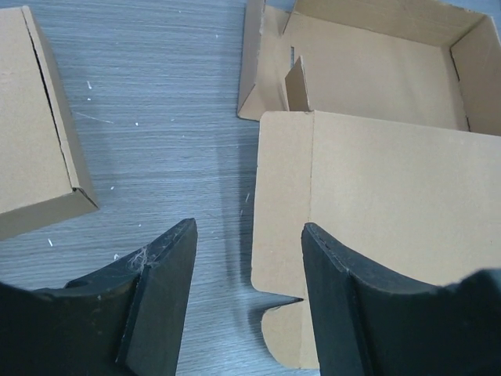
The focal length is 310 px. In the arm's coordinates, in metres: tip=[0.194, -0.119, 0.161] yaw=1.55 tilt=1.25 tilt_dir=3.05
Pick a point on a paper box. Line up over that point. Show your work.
Paper box: pixel (412, 62)
Where the gripper would land: (212, 263)
Gap right in the image ~ 0.268 m
Gap up in the image ~ 0.286 m
Image right, in the arm's axes = (cos(yaw), sin(yaw)) = (cos(1.55), sin(1.55)) = (0.021, 1.000)
Image up, in the arm's axes = (-sin(yaw), cos(yaw)) = (-1.000, 0.021)
Move = gap right * image right + gap up * image up = 0.268 * (0.021, 1.000) + 0.286 * (-1.000, 0.021) = (-0.280, 0.274) m
Goal = tip + move = (0.194, -0.119) + (-0.280, 0.274) = (-0.086, 0.155) m
Distance to move = sqrt((-0.280)**2 + 0.274**2) = 0.392 m
Lined up before the move (within 0.02 m)? 0.392 >= 0.02, so no
